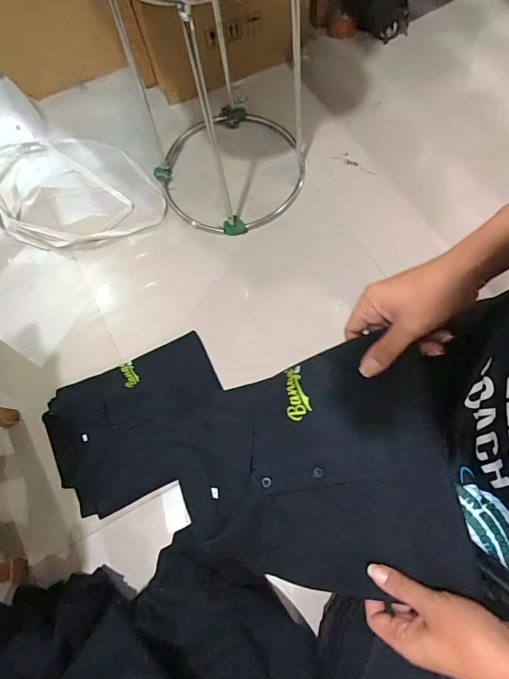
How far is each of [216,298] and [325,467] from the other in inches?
20.40

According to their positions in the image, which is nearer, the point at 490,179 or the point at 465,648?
the point at 465,648

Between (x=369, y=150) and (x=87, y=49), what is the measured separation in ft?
2.576

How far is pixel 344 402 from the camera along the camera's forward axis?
16.47 inches

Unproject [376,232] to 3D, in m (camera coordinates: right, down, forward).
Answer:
(0.282, -0.244, 0.901)

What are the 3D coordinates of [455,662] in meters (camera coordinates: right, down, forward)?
(0.168, 0.269, 0.293)

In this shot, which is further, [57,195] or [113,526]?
[57,195]

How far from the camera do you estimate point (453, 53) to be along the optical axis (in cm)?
115.1

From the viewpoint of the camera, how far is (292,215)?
92.0 cm

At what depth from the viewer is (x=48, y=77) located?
1146mm

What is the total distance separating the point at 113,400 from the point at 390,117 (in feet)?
3.275

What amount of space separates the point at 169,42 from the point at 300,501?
3.416ft

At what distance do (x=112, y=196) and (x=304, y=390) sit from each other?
0.778 meters

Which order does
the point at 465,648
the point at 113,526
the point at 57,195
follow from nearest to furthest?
the point at 465,648
the point at 113,526
the point at 57,195

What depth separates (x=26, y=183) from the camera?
98.7cm

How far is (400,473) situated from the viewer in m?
0.400

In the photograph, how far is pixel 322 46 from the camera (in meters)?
1.081

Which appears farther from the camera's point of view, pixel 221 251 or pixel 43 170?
pixel 43 170

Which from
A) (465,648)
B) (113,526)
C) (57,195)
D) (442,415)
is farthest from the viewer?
(57,195)

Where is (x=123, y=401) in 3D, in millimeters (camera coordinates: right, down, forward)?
(-265, 128, 773)

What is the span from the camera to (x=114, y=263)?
0.917 meters

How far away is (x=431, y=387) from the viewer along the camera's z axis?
1.246 feet

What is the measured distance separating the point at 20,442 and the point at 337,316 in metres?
0.713
